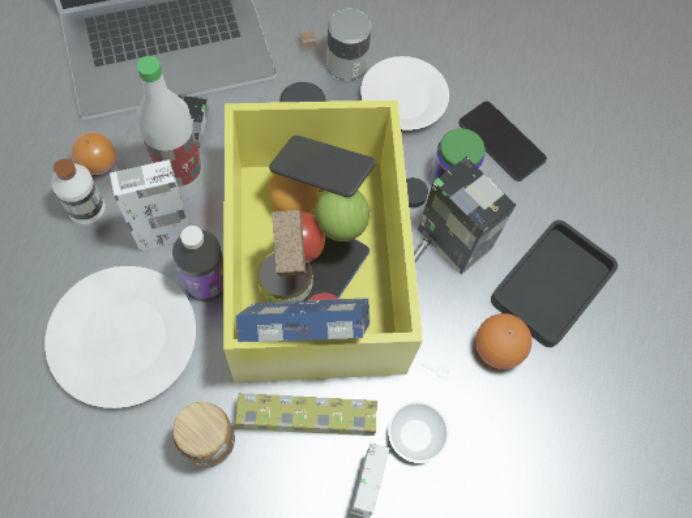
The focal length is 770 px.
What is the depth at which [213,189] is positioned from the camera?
50.29 inches

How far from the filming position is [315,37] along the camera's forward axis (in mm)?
1383

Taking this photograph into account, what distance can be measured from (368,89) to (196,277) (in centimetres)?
48.4

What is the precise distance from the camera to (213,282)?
1.141 m

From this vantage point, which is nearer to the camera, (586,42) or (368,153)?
(368,153)

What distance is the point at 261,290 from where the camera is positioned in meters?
1.172

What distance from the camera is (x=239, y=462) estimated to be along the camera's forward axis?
43.46 inches

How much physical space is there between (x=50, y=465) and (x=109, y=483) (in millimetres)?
89

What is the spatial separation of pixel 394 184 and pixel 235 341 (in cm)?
33.5

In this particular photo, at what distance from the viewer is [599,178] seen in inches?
52.16

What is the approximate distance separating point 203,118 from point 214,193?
0.445 feet

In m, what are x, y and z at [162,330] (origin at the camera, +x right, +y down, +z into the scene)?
(-0.280, 0.109, 1.172)

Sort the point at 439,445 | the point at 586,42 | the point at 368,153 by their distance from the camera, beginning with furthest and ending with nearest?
1. the point at 586,42
2. the point at 368,153
3. the point at 439,445

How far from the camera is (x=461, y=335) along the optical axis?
1.198 metres

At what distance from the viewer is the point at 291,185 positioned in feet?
3.909

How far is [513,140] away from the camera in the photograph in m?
1.337

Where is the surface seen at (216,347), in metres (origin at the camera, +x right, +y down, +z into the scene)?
(-0.198, 0.135, 1.170)

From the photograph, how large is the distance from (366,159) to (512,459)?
0.486 m

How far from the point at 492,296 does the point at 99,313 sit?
0.609 meters

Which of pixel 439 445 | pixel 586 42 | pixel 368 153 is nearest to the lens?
pixel 439 445

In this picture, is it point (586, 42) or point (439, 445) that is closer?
point (439, 445)

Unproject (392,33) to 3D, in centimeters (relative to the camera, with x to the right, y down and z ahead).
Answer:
(8.6, -41.9, 142.7)
